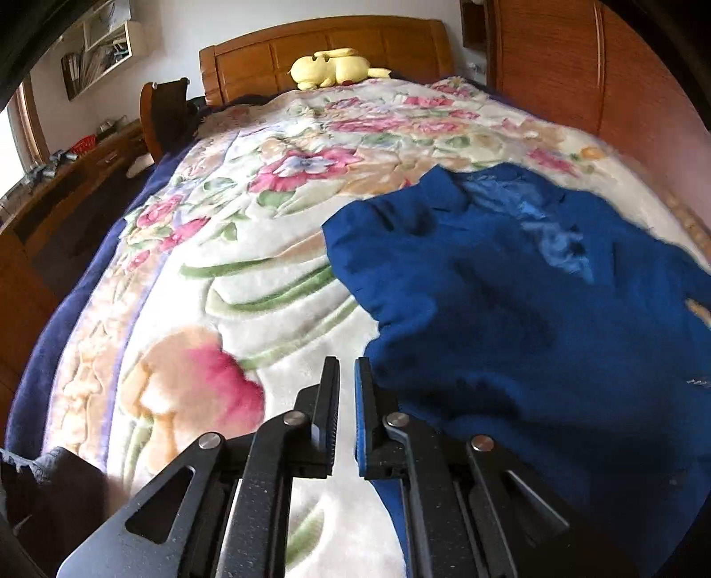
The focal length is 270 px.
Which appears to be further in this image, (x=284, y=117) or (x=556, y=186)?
(x=284, y=117)

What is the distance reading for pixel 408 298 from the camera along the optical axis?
172 millimetres

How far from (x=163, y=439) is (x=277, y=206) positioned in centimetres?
30.3

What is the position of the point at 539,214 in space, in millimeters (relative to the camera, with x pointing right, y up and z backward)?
(219, 98, -253)

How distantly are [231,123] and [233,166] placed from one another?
0.574m

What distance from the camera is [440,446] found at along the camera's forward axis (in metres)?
0.062

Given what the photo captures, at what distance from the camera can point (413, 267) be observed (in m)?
0.186

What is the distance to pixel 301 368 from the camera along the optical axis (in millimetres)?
189

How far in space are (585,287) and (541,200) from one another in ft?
0.528

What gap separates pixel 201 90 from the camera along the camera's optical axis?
3.371 ft

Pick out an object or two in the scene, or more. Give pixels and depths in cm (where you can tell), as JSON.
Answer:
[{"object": "large blue jacket", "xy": [511, 311], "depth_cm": 16.2}, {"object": "wooden headboard", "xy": [320, 45]}, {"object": "dark cloth", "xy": [49, 489]}, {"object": "chair", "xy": [165, 116], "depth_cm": 66.4}, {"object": "wooden wardrobe", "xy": [600, 71]}, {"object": "floral blanket", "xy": [249, 249], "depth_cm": 29.1}]

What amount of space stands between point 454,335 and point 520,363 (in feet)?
0.154

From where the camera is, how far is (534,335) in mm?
152

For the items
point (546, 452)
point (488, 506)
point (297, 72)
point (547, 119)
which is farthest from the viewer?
point (297, 72)

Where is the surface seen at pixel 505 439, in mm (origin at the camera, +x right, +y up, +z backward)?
(79, -72, -111)

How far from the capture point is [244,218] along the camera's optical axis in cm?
34.2

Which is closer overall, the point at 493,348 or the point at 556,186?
the point at 493,348

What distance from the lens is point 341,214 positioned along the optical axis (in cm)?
26.8
